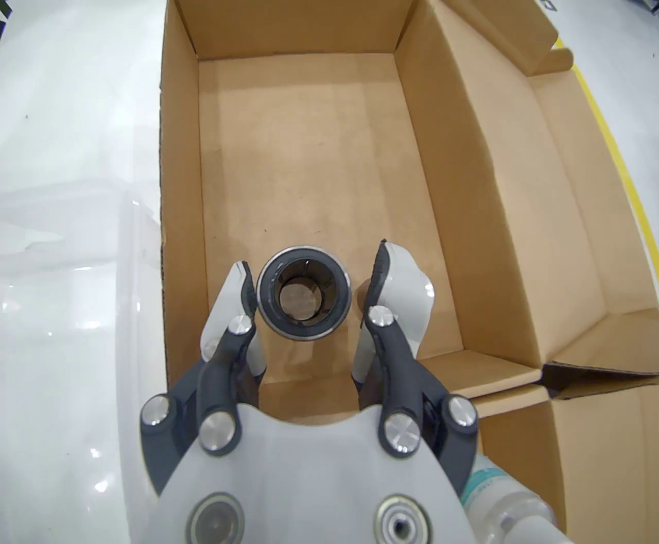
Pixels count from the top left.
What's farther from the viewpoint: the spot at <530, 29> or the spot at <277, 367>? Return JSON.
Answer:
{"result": "spot at <530, 29>"}
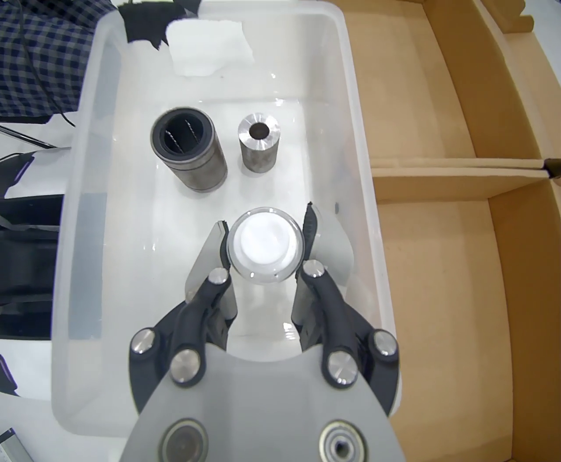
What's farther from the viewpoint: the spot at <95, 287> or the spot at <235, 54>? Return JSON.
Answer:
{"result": "spot at <235, 54>"}
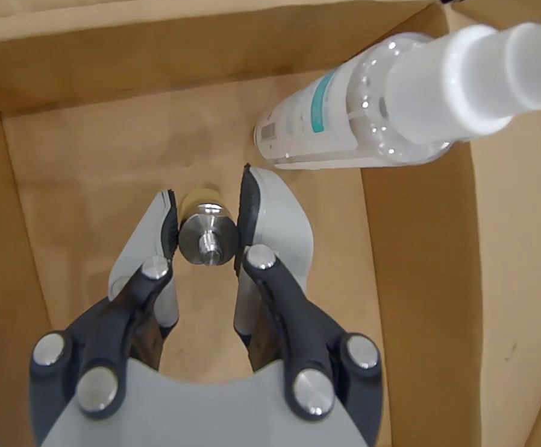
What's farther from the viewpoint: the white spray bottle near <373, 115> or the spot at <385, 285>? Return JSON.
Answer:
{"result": "spot at <385, 285>"}
